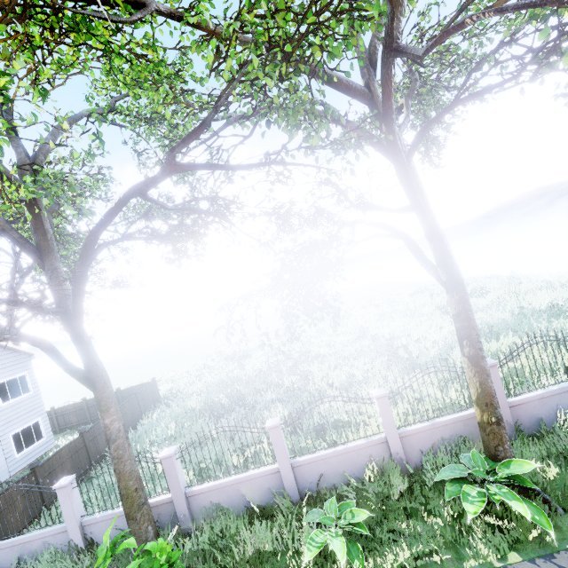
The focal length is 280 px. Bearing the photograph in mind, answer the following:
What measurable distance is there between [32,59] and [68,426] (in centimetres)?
2614

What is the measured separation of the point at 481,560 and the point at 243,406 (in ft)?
38.5

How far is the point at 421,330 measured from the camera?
20.6m

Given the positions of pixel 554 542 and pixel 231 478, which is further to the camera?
pixel 231 478

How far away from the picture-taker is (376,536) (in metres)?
6.67

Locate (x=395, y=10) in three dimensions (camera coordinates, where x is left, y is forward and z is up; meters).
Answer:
(-1.22, 3.10, 2.99)

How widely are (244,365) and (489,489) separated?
21.0 meters

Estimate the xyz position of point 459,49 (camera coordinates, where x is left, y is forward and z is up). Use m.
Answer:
(-4.87, 7.89, 6.52)

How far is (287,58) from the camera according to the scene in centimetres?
409

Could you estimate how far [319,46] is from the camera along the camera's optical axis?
4.27 m

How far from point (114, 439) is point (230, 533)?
4.13m

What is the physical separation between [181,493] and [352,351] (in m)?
14.9

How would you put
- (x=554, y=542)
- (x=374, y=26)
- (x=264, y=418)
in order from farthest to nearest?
(x=264, y=418) → (x=554, y=542) → (x=374, y=26)

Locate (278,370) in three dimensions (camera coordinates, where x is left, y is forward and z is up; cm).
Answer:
(43, 2139, -652)

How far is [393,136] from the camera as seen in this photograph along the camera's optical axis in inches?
206

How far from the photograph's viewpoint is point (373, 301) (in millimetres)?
40688

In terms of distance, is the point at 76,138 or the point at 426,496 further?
the point at 426,496

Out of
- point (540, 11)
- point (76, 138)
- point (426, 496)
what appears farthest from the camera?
point (426, 496)

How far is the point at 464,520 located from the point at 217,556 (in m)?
6.05

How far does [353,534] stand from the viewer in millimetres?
6953

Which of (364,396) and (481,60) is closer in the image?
(481,60)

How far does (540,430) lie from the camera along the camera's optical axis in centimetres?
765

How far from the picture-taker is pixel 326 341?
81.2 feet
